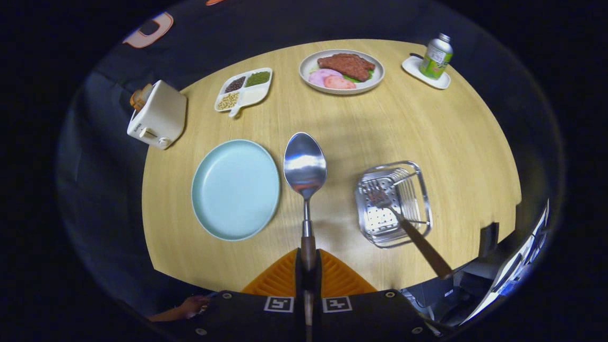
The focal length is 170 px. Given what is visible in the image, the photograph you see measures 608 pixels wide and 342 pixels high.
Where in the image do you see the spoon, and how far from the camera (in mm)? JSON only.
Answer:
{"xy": [305, 168], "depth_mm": 147}

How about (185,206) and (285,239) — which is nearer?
(285,239)

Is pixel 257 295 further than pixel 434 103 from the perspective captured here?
No

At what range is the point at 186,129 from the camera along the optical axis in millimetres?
418

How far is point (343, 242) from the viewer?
0.825 feet

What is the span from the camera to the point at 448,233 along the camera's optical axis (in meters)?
0.212

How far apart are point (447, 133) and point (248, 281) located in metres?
0.526

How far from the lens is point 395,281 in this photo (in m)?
0.208

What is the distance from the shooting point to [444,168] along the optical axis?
0.804ft

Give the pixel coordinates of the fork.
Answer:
(405,227)

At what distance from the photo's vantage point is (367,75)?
0.312 m

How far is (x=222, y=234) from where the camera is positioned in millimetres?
277

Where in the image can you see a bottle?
(436, 57)

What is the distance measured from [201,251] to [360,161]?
395mm

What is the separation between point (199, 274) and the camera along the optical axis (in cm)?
28.5

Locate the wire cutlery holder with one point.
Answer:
(394,203)

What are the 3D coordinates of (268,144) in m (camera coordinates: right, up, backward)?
(-0.068, 0.059, -0.332)

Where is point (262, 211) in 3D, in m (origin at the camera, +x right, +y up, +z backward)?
(-0.071, -0.078, -0.285)

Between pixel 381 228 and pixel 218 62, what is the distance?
841mm

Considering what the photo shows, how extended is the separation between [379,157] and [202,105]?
0.510 m

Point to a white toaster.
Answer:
(157, 115)

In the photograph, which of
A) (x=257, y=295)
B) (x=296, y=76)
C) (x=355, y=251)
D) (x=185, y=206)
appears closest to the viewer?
(x=257, y=295)

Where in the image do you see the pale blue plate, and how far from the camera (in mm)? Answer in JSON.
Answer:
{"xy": [234, 188], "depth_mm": 312}
